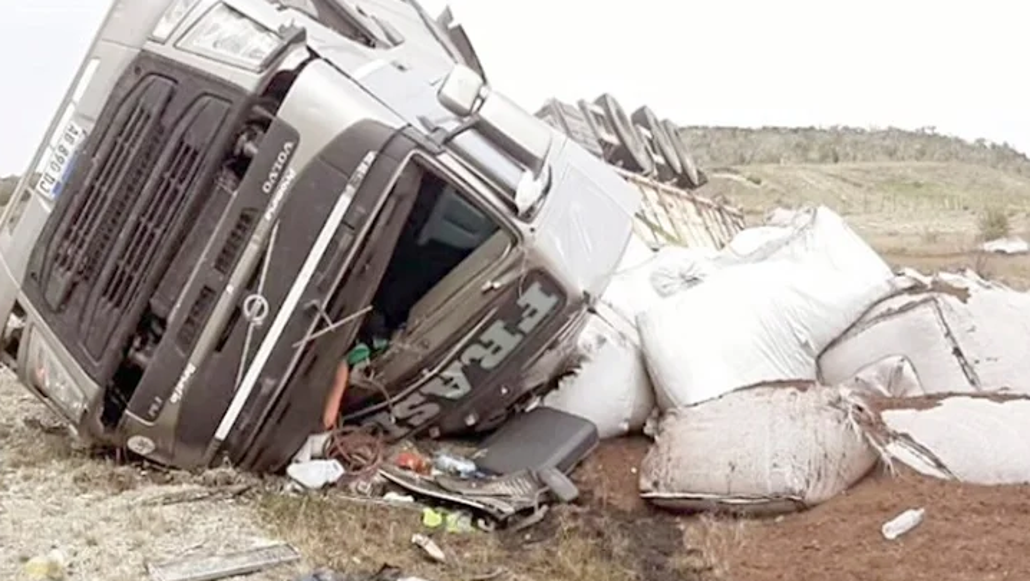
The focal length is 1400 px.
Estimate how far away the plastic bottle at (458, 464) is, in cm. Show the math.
Opposite edges: (433, 458), (478, 471)
Real span ≈ 17.8 cm
Apparent span = √((478 - 433)² + (471 - 458)²) = 47 px
Distance = focal length · real span / apparent span = 1400 · 17.8 / 47 = 530.2 cm
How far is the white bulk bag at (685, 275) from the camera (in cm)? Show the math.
Opposite edges: (649, 282), (714, 255)
Real span ≈ 35.0 cm
Apparent span = √((714 - 649)² + (282 - 255)²) = 70 px
Distance = focal length · real span / apparent span = 1400 · 35.0 / 70 = 700.0 cm
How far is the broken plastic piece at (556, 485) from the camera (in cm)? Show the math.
Opposite edges: (545, 467), (573, 500)
Real span ≈ 16.0 cm
Apparent span = √((573 - 545)² + (500 - 467)²) = 43 px
Distance = focal length · real span / apparent span = 1400 · 16.0 / 43 = 520.9 cm
